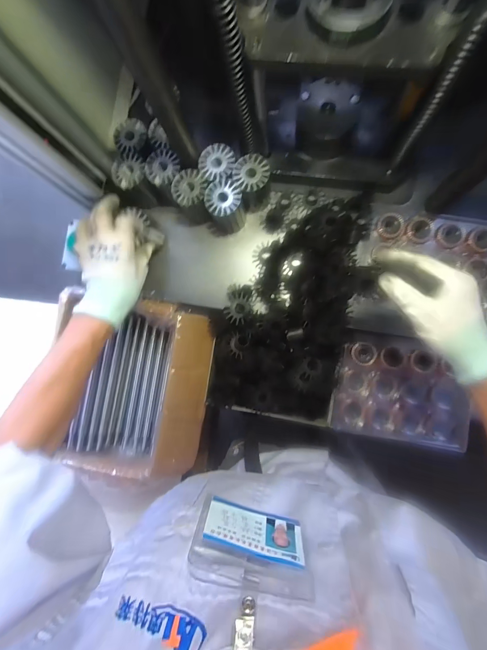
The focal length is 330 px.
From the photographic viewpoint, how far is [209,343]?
0.580 metres

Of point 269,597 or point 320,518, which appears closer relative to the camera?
point 269,597

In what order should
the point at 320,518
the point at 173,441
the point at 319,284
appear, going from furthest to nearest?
the point at 173,441
the point at 319,284
the point at 320,518

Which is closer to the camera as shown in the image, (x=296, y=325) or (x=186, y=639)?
(x=186, y=639)

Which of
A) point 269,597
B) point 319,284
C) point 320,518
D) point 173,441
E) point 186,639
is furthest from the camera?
point 173,441

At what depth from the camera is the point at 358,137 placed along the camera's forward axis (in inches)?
20.09

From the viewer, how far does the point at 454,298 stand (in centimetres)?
33.5

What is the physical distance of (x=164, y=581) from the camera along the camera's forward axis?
0.246 m

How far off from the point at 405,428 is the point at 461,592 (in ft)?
0.943

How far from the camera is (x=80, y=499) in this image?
312mm

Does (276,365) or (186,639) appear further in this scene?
(276,365)

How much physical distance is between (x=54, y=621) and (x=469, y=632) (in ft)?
0.965

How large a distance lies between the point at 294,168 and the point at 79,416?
548 millimetres

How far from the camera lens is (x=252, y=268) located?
0.553 metres

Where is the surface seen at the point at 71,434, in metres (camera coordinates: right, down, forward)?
(-0.299, 0.191, 0.582)

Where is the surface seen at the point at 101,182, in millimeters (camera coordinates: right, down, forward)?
(-207, -208, 488)

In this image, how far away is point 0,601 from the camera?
216mm

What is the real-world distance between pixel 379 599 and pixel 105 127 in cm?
73.1

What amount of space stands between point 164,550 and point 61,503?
3.97 inches

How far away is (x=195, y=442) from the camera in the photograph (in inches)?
22.96

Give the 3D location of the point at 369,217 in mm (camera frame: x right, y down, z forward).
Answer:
(199, -171, 530)

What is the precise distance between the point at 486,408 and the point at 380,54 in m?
0.371

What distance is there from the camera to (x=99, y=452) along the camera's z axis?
2.017ft
